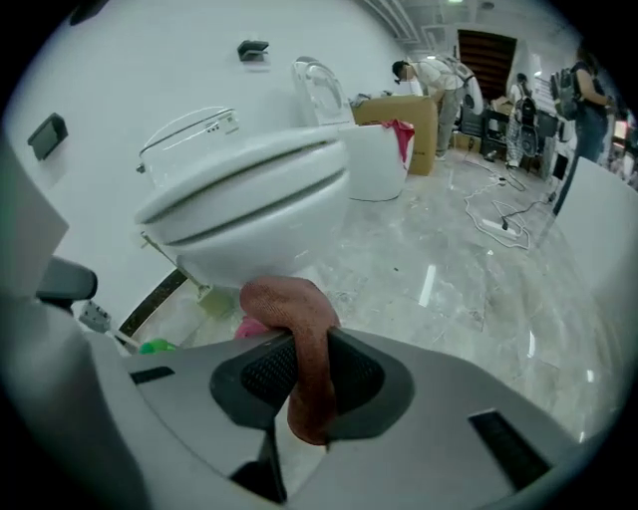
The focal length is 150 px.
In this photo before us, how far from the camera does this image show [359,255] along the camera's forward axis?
1.914ft

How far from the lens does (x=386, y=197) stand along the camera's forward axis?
2.695 ft

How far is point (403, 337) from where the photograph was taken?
0.344 m

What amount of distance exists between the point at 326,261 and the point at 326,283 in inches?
4.13

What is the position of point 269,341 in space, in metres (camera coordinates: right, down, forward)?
(-0.028, 0.051, 0.078)

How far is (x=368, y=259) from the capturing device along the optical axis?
560 millimetres

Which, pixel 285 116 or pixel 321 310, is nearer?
pixel 321 310

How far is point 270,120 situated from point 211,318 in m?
1.139

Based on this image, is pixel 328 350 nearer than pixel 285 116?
Yes

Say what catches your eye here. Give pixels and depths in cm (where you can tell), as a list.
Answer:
- toilet (249, 189)
- reddish cloth (290, 304): 10.0 cm

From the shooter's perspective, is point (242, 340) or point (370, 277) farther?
point (370, 277)

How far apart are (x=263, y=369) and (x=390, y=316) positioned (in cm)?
42.8

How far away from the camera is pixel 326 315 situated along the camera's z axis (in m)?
0.100

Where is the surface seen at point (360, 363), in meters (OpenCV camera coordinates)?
(0.021, 0.055, 0.065)

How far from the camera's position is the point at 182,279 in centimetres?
69.0

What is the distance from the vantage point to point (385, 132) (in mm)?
541

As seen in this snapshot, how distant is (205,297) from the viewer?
45.0cm

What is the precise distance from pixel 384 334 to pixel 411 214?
0.621 metres
